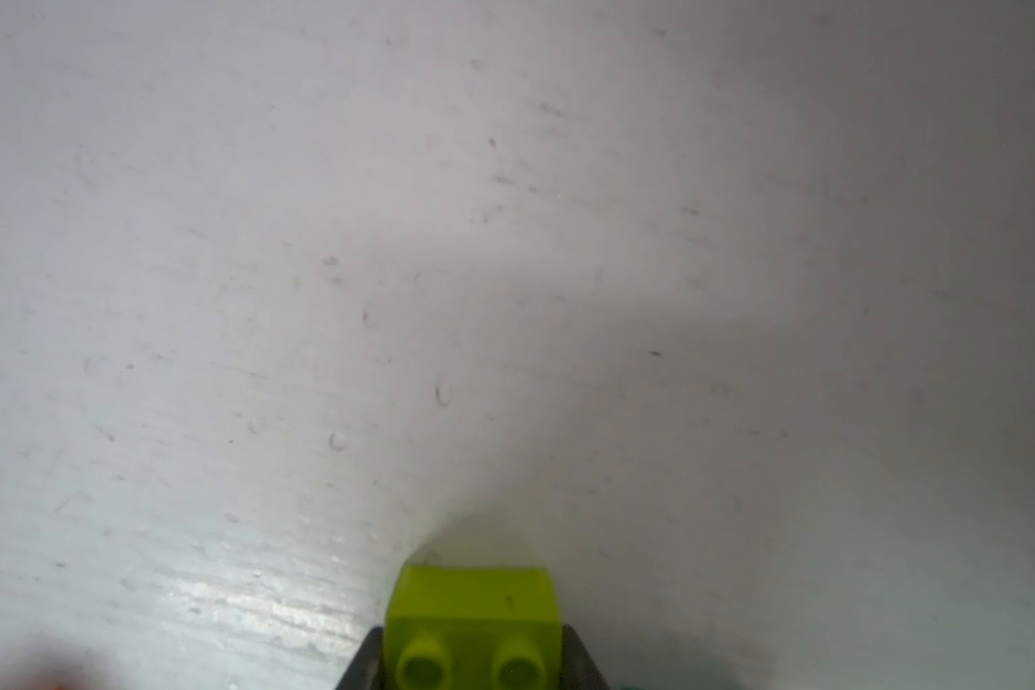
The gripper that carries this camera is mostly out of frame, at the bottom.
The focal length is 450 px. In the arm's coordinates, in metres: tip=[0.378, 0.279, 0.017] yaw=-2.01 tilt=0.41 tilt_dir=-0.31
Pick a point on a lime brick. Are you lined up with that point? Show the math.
Lime brick: at (472, 682)
Where the gripper would land: (473, 652)
Error right in the picture: about 0.001 m
Error up in the picture: about 0.005 m (measured in the arm's xy plane; from this camera angle, the point appears below the landing spot)
Picture right, in the arm's axes = (cos(yaw), sin(yaw)) = (cos(-2.01), sin(-2.01)) = (-0.425, -0.905)
Picture up, in the arm's axes = (-sin(yaw), cos(yaw)) = (0.905, -0.425)
Move = error right * picture right + error up * picture up = 0.001 * (-0.425, -0.905) + 0.005 * (0.905, -0.425) = (0.004, -0.003) m
New position = tip + move = (0.378, 0.279) + (0.004, -0.003) = (0.382, 0.276) m
Distance to move = sqrt(0.004^2 + (-0.003)^2) = 0.005 m
Lined up (within 0.02 m)? 0.005 < 0.02, so yes
